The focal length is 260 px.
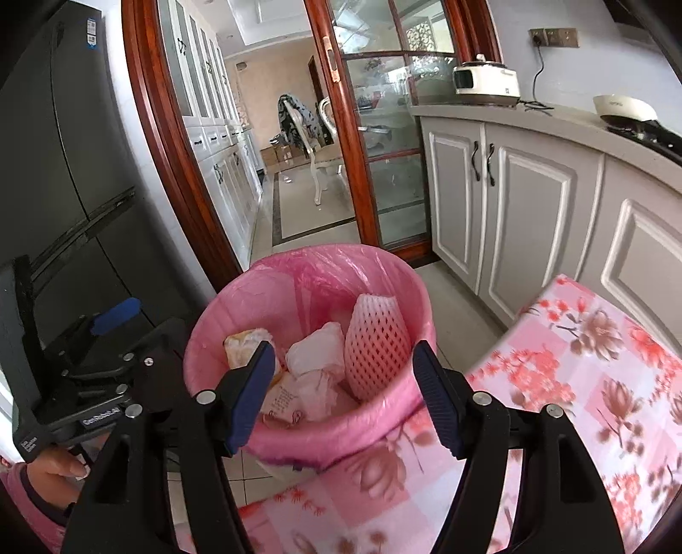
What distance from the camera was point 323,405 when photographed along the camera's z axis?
0.790 feet

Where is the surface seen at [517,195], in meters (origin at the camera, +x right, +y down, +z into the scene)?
(0.462, -0.228, 0.560)

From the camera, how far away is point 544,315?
242 mm

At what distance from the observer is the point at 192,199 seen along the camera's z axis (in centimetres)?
93.8

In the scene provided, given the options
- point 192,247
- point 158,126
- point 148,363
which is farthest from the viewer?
point 192,247

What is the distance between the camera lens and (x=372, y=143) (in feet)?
3.506

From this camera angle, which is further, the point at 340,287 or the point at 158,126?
the point at 158,126

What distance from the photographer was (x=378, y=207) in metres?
1.260

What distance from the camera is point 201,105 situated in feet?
4.153

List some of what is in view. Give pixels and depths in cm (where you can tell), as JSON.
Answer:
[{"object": "white foam fruit net", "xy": [377, 341]}, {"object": "dark fridge", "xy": [56, 192]}, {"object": "crumpled white plastic bag", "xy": [318, 354], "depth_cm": 27.4}, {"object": "pink bag", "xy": [213, 324], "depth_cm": 26.4}, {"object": "pink floral cloth", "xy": [576, 384]}]

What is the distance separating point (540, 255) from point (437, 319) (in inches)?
21.89

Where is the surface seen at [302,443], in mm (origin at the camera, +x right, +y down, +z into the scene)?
(-25, 100, 139)

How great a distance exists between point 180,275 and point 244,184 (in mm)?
1439

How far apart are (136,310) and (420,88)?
132.7 cm

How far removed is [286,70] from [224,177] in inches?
165.42

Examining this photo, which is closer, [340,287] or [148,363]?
[148,363]

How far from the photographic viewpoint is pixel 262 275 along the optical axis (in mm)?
318

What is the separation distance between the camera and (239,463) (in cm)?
69.5
